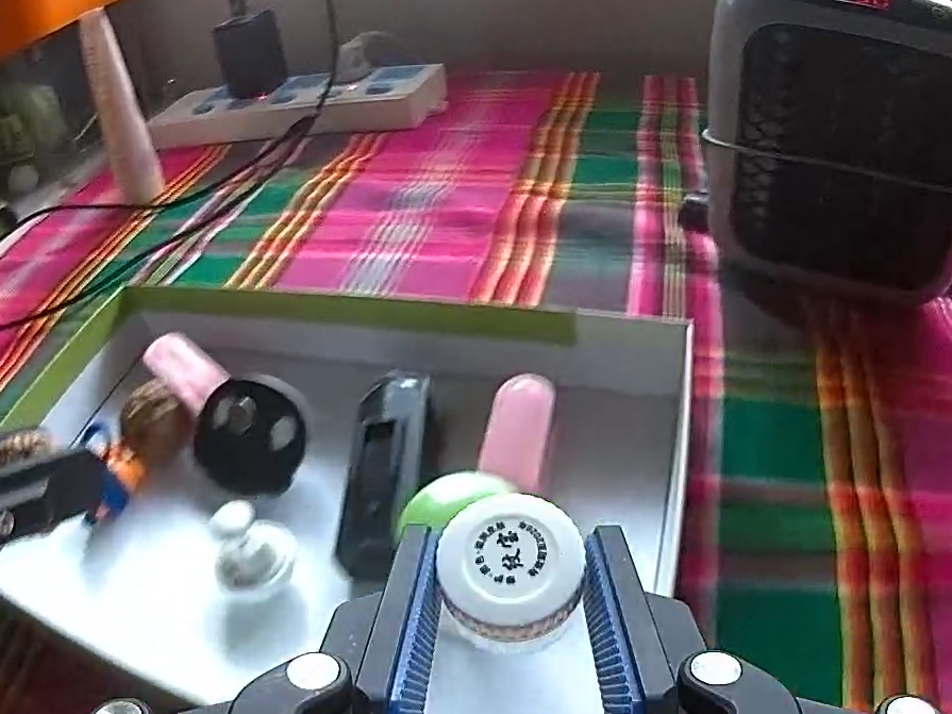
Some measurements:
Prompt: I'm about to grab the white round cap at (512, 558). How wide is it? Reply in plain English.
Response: 2.5 cm

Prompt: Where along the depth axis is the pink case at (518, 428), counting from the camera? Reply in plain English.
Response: Looks like 18.9 cm.

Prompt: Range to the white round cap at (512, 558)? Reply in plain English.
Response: That's 11.1 cm.

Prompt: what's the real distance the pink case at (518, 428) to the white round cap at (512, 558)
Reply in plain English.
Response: The distance is about 8.0 cm.

